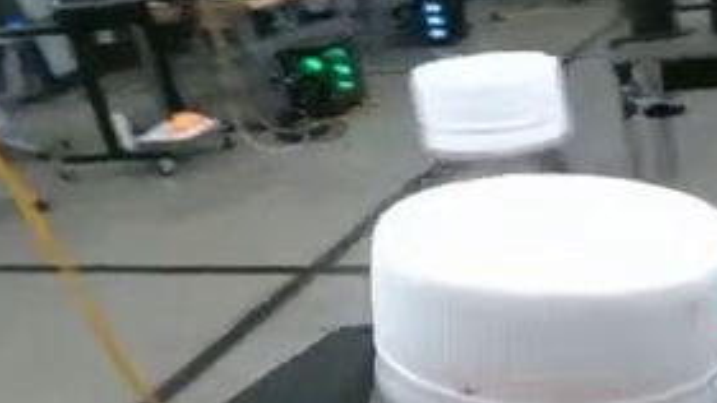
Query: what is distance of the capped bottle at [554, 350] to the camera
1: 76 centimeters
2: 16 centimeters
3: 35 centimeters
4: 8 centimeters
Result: 4: 8 centimeters
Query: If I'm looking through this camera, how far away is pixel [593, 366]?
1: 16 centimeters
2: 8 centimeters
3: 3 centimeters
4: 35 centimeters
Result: 2: 8 centimeters
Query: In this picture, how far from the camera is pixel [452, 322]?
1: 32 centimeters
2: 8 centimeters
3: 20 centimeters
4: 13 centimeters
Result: 2: 8 centimeters
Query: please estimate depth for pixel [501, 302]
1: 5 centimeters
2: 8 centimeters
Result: 2: 8 centimeters
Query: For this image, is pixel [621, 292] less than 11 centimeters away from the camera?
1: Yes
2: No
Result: 1: Yes
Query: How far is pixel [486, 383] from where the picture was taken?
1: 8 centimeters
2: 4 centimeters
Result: 1: 8 centimeters
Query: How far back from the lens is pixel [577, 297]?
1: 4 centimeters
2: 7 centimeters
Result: 2: 7 centimeters
